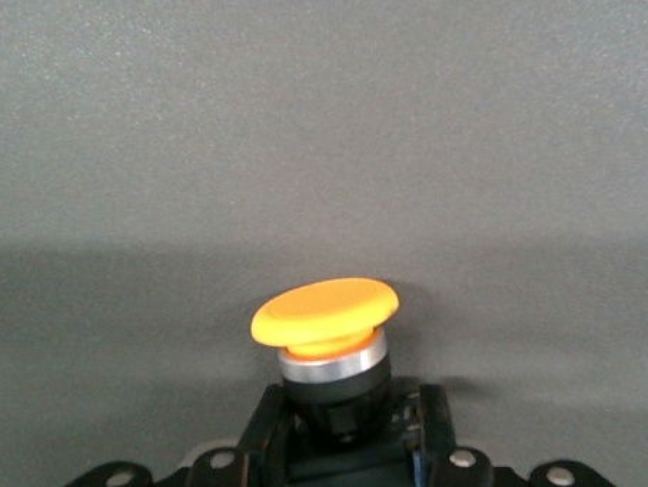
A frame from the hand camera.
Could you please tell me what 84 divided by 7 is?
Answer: 12
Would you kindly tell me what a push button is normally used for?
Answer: It is pressed to switch a machine or circuit on or off, or to trigger an action.
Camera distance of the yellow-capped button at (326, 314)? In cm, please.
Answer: 14.4
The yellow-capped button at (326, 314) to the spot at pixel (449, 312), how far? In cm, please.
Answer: 4.2
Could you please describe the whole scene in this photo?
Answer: A rounded yellow cap with a silver ring and a black base sits at the black gripper near the bottom of the view. Behind it is a plain grey surface, with a darker shadowed area across the lower part.
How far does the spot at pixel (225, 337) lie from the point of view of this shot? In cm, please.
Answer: 17.4
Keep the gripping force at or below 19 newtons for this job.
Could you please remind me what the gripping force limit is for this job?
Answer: 19 newtons
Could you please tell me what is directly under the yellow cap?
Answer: A silver ring
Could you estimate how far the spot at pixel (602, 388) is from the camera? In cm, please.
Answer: 16.1
